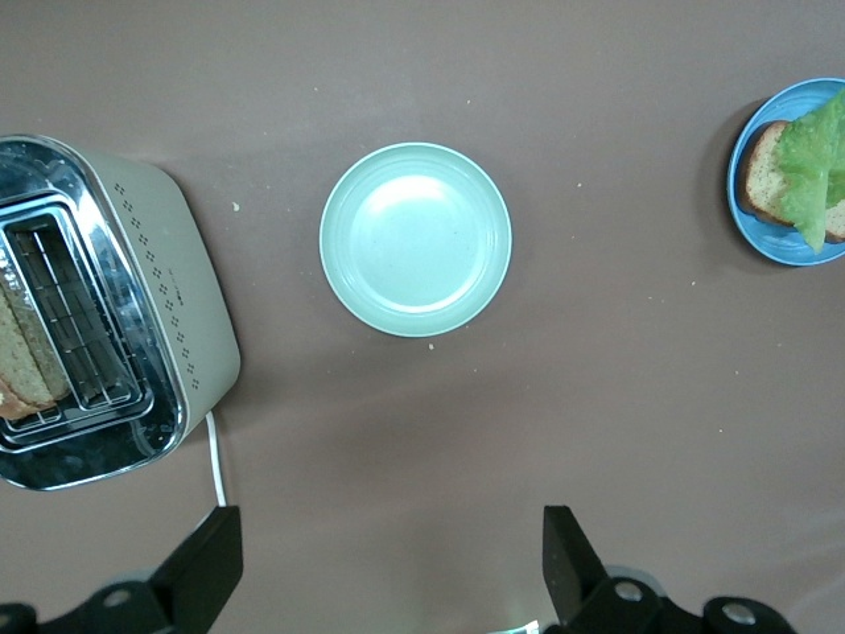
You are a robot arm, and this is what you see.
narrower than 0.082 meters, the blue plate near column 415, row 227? No.
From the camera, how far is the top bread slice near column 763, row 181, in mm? I'd estimate 551 millimeters.
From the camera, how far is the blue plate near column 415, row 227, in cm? Estimated at 54.0 centimeters.
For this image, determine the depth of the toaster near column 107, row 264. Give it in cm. Roughly 35.3 centimeters from the viewpoint.
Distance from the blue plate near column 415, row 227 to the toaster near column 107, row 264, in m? I get 0.287 meters.
